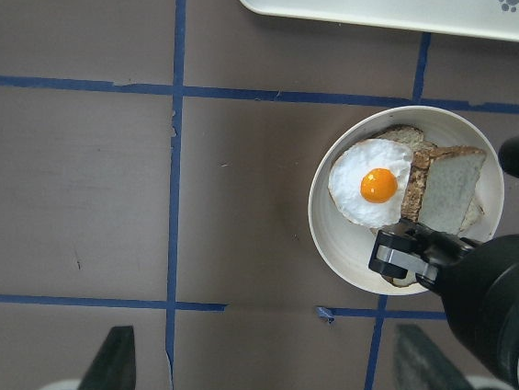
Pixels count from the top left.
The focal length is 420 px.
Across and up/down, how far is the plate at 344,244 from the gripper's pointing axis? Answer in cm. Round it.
right by 11 cm and down by 4 cm
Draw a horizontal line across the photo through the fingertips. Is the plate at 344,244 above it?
yes
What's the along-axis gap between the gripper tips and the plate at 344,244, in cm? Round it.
30 cm
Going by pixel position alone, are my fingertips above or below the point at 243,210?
below
